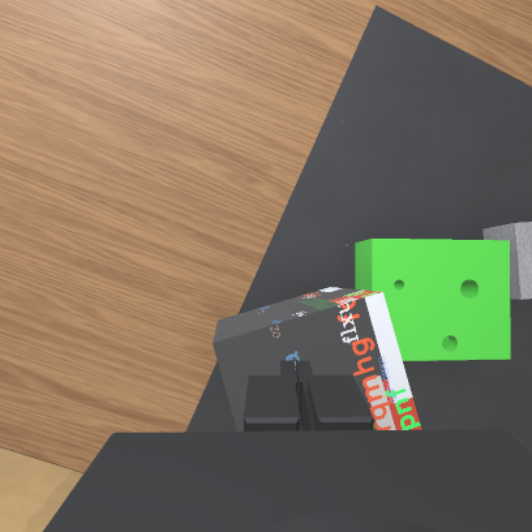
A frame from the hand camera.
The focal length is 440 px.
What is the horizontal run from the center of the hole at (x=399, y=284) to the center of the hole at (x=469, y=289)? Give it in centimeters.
About 6.1 cm.
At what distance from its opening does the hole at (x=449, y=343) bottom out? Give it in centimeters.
About 1.4 cm.
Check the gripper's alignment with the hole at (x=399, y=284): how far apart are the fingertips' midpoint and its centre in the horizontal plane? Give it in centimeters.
About 11.7 cm.
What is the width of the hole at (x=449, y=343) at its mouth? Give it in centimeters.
About 1.3 cm.
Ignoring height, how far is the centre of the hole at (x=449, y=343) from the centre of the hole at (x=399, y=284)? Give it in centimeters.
About 6.4 cm.
